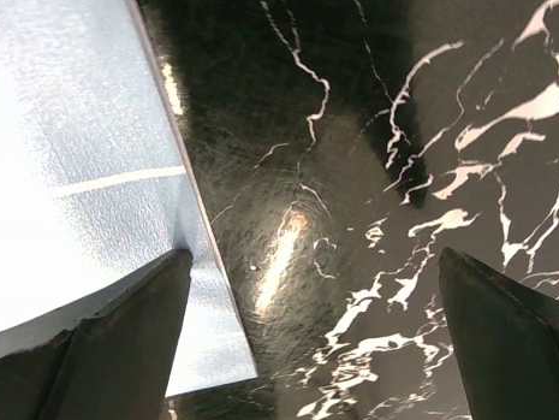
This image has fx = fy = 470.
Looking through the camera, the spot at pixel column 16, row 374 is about 68 mm away.
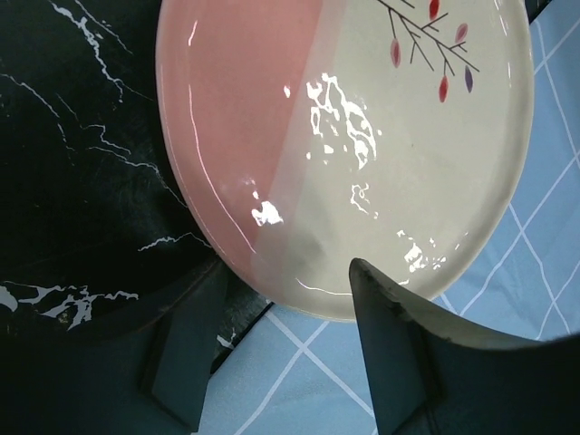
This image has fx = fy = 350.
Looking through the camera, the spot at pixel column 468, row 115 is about 197 mm away.
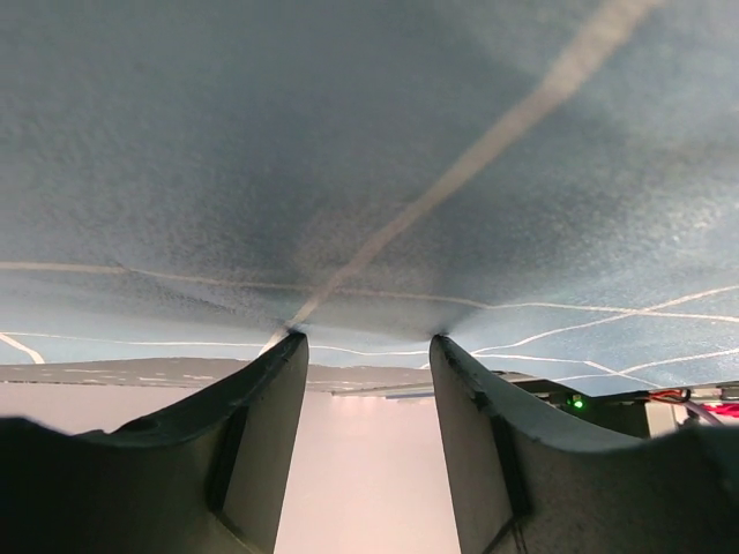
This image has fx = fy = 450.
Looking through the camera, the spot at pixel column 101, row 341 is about 154 mm away.
